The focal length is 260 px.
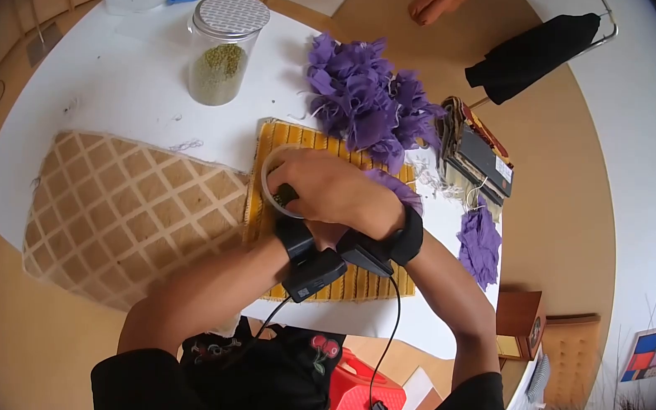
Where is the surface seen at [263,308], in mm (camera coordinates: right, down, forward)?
(-85, 137, 309)

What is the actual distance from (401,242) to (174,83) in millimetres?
363

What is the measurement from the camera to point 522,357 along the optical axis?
1.16 metres

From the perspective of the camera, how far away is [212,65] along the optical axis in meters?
0.28

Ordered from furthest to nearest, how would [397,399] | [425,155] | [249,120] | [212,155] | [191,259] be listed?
[397,399] > [425,155] > [249,120] > [212,155] > [191,259]

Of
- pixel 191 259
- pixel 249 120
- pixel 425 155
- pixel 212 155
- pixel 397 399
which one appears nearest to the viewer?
pixel 191 259

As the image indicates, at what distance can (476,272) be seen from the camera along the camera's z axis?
0.52 metres

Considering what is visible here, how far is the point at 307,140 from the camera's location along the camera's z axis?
384 mm

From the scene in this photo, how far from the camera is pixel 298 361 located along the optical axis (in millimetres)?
488

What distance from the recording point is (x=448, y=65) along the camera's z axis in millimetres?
1218

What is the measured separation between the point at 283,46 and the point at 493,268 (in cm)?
71.6

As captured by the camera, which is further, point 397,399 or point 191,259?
point 397,399

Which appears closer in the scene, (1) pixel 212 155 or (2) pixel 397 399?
(1) pixel 212 155

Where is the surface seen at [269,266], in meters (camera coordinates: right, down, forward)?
(-0.065, 0.068, 0.273)

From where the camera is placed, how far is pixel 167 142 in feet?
0.94

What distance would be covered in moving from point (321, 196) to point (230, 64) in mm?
223

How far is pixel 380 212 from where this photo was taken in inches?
9.09

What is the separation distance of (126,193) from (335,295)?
31.7 cm

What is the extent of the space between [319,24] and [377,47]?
1.38 m

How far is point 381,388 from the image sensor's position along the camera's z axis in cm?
63.6

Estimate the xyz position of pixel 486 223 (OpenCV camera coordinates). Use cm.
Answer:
(40.2, 4.4, 55.7)

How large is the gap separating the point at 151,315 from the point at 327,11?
194.8 centimetres
